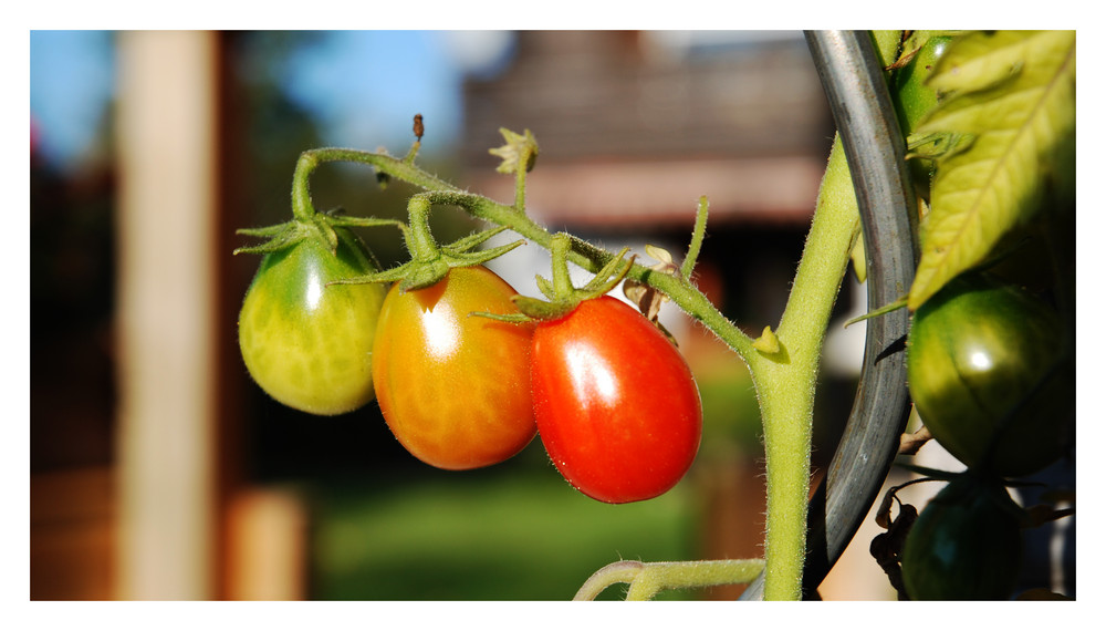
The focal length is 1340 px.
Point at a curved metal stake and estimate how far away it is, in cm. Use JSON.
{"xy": [883, 283], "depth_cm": 28.2}
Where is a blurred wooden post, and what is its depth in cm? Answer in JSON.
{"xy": [165, 314], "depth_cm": 126.3}
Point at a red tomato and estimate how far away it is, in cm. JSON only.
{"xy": [615, 402], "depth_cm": 30.1}
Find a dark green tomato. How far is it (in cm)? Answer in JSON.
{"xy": [991, 376], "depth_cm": 27.6}
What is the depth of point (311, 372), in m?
0.335
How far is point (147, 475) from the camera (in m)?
1.288
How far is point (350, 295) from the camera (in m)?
0.338
